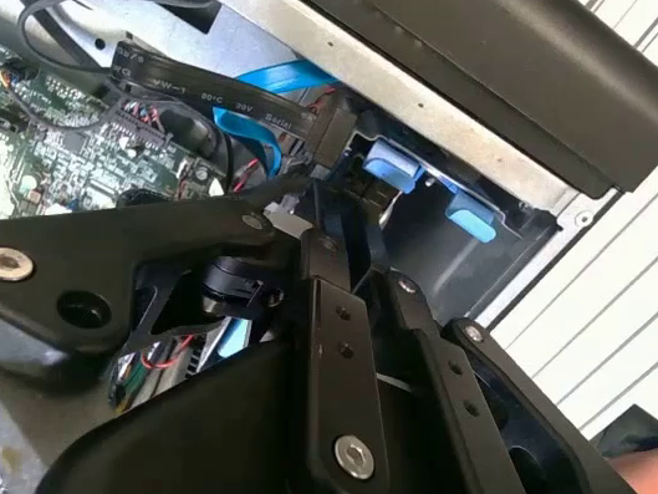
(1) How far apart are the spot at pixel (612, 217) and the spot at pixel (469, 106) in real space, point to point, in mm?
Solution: approx 253 millimetres
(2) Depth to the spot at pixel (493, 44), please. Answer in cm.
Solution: Its depth is about 12.3 centimetres.
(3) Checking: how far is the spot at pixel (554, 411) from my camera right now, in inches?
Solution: Roughly 4.1 inches.
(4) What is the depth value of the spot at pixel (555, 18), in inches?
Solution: About 4.9 inches from the camera.
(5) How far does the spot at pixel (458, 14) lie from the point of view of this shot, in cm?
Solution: Somewhere near 11.9 centimetres.
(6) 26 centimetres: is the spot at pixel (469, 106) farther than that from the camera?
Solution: No.
